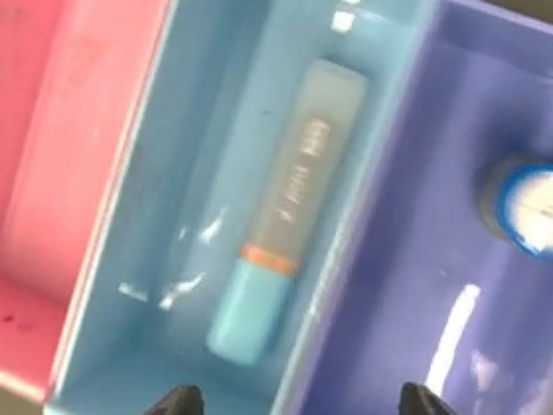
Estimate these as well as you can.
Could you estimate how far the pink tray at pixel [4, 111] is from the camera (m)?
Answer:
0.296 metres, roughly.
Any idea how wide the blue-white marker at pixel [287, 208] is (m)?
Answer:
That'd be about 0.023 metres.
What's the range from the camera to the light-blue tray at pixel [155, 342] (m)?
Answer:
The camera is 0.323 metres from the light-blue tray at pixel [155, 342].
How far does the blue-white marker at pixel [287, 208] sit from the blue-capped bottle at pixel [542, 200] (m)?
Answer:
roughly 0.099 metres
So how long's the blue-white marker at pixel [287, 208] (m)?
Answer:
Maybe 0.119 metres.
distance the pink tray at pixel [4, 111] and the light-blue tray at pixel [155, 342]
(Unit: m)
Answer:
It's about 0.108 metres.
